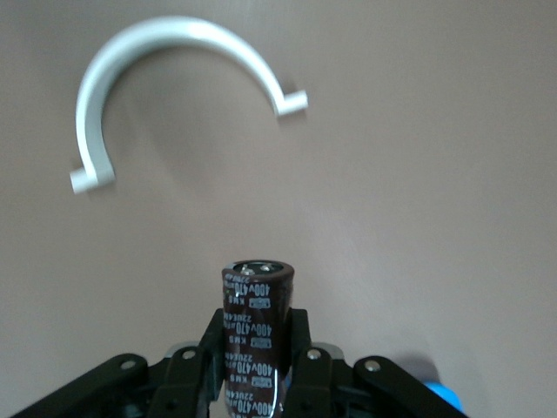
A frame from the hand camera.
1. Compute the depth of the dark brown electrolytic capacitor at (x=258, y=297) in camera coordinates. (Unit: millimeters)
roughly 126 millimeters
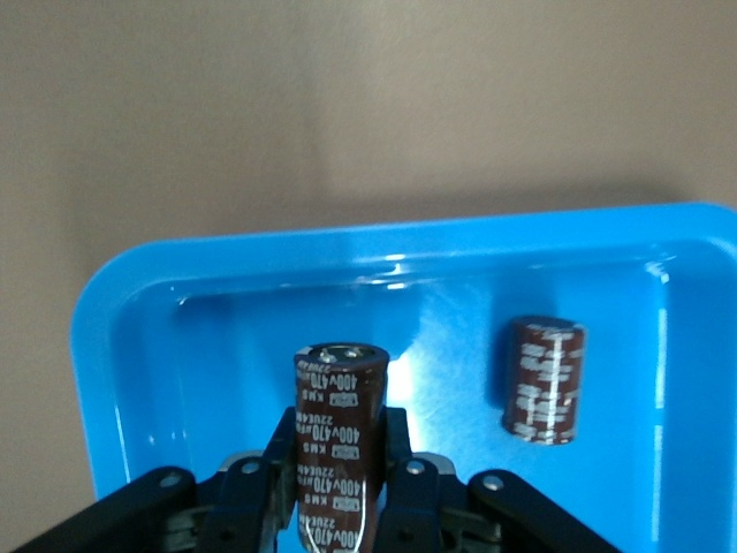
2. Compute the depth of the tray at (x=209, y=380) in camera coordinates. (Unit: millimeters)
roughly 184 millimeters
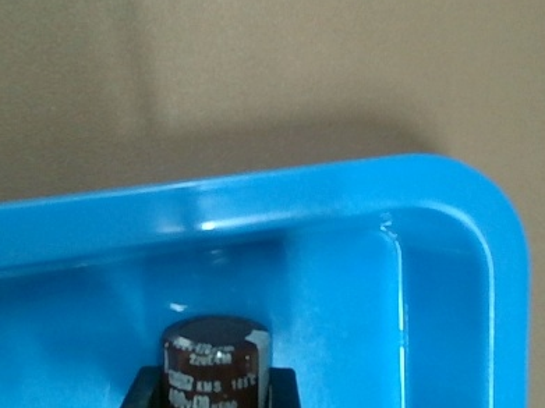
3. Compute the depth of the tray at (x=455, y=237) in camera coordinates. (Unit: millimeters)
roughly 151 millimeters
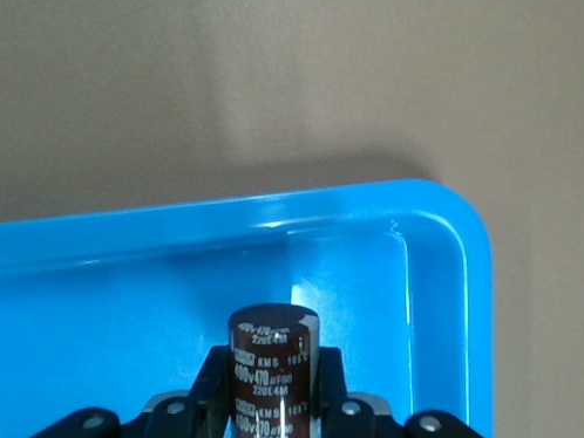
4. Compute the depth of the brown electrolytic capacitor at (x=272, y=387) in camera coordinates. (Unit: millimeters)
roughly 133 millimeters
